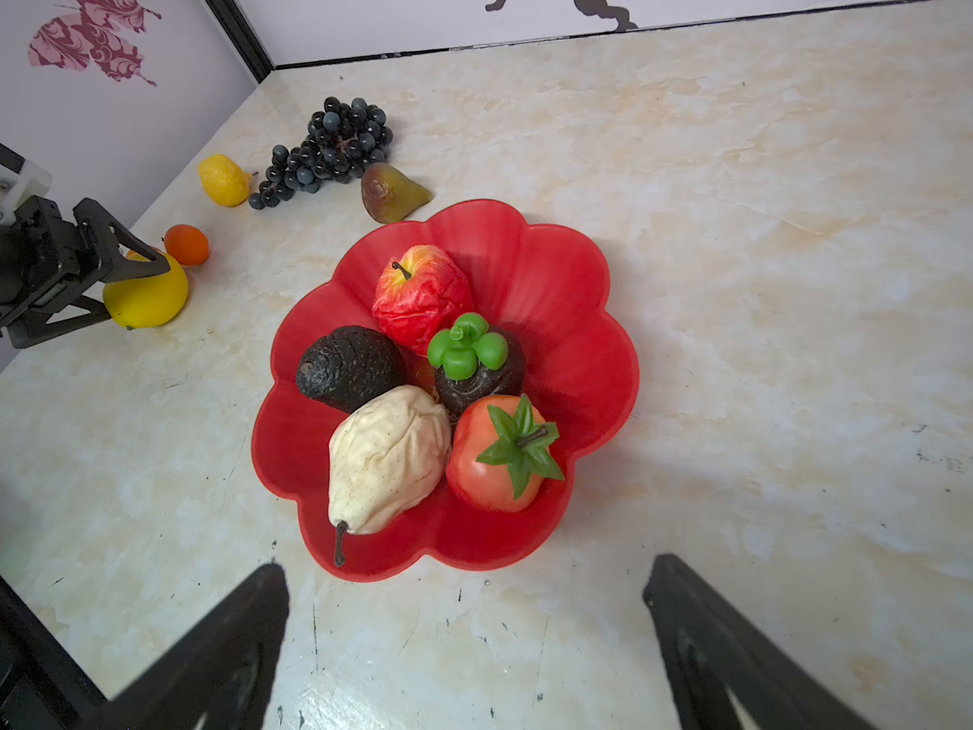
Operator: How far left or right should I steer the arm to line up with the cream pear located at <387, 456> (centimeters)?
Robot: 4.6 centimeters to the left.
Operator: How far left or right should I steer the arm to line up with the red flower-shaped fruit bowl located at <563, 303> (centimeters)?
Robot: 6.3 centimeters to the right.
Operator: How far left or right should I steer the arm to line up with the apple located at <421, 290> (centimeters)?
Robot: 3.3 centimeters to the left.
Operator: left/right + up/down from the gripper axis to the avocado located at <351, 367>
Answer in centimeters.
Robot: 7.6 centimeters to the left and 3.6 centimeters down.
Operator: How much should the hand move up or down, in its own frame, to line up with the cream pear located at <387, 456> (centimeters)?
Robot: 5.8 centimeters down.
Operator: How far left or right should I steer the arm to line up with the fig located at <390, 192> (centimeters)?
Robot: 7.7 centimeters to the left.
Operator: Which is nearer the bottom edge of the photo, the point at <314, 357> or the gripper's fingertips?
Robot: The gripper's fingertips.
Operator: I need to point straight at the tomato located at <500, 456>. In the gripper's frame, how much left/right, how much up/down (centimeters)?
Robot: 1.4 centimeters to the right and 4.3 centimeters down.
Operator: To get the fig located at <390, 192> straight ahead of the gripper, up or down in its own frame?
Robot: Up.
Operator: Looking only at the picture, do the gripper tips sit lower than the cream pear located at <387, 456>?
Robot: Yes.
